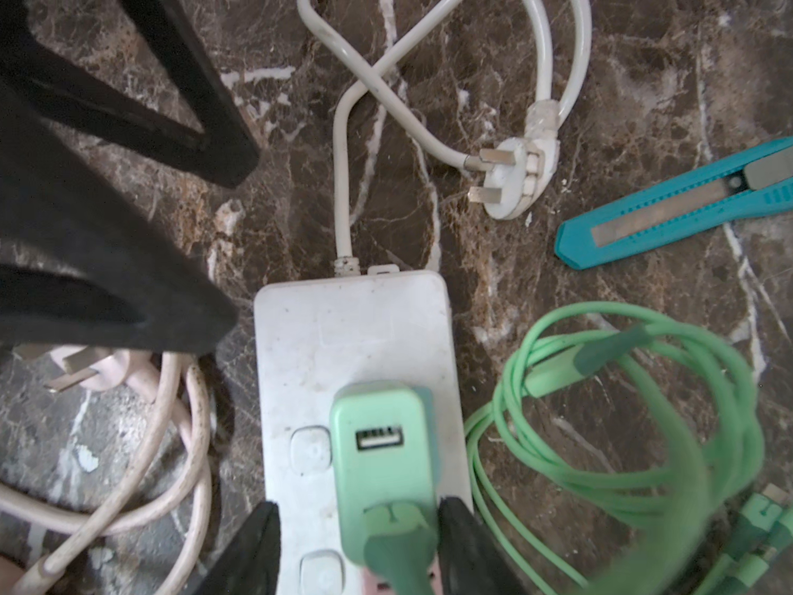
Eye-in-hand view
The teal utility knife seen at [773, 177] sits 9.9 in from the gripper's fingertips.
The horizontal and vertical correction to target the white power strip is 0.2 in to the left and 0.8 in up.
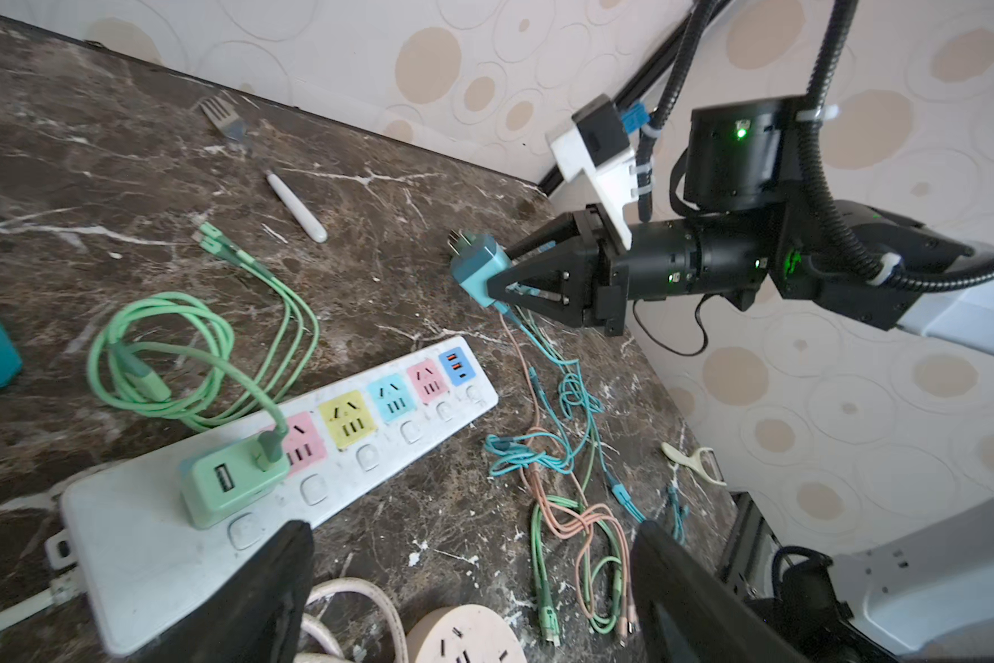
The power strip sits 8.4 in from the gripper's fingertips.
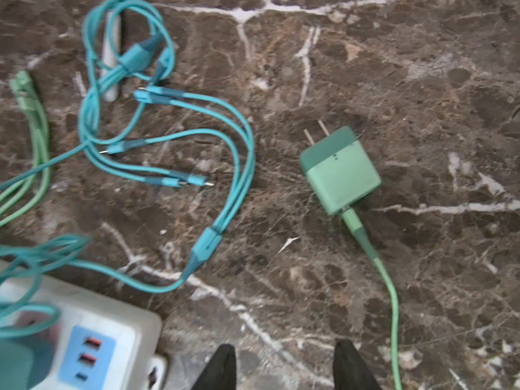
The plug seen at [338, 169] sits 4.6 in from the gripper's fingertips.
